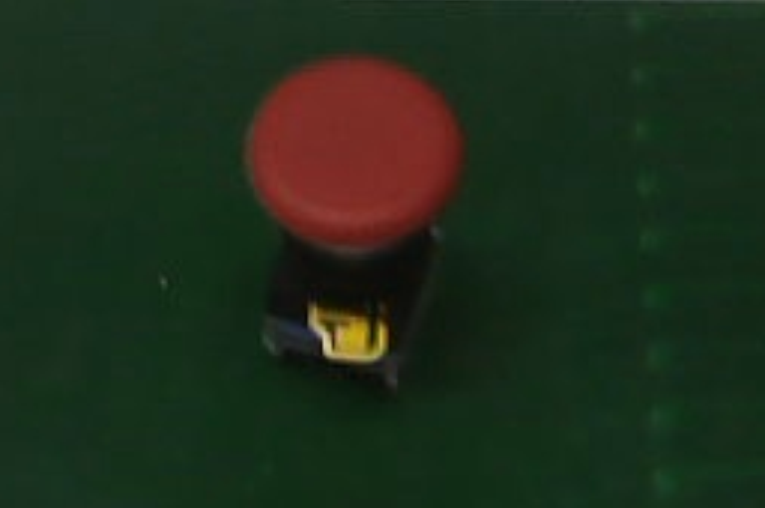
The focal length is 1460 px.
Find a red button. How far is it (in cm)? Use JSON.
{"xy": [354, 147], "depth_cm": 26.3}
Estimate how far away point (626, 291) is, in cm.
33.2
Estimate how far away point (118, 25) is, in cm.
35.3
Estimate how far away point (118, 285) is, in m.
0.33
